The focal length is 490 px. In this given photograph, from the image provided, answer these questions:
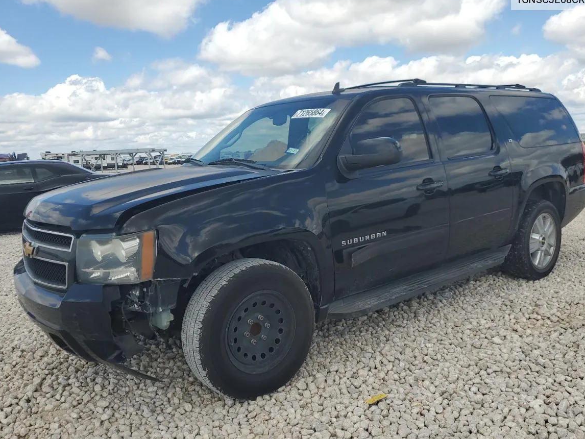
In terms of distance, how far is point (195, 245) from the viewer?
2778 millimetres

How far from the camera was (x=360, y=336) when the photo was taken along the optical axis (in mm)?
3966

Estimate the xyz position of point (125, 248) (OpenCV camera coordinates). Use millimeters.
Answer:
(-898, 159, 2673)

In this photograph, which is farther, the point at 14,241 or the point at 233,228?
the point at 14,241

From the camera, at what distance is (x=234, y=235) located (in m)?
2.90

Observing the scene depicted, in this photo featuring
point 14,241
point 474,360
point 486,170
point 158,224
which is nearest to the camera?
point 158,224

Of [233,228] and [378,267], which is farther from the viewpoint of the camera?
[378,267]

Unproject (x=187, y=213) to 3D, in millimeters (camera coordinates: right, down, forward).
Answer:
(-593, -32, 2789)

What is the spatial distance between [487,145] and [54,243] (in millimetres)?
3660

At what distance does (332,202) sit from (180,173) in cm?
111

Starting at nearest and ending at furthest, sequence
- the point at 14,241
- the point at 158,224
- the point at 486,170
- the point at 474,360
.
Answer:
1. the point at 158,224
2. the point at 474,360
3. the point at 486,170
4. the point at 14,241

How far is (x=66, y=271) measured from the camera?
110 inches

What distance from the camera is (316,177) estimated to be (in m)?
3.29

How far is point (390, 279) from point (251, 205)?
1382mm

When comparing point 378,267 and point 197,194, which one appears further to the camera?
point 378,267

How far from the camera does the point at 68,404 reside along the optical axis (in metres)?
3.18

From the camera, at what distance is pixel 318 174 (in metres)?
3.30

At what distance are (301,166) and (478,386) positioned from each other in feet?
6.01

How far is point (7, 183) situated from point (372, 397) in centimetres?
912

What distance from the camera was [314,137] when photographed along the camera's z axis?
3.56 m

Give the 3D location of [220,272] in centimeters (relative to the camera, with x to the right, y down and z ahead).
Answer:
(-42, 31, 288)

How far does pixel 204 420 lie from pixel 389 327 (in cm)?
179

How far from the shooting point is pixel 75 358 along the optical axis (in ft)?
12.5
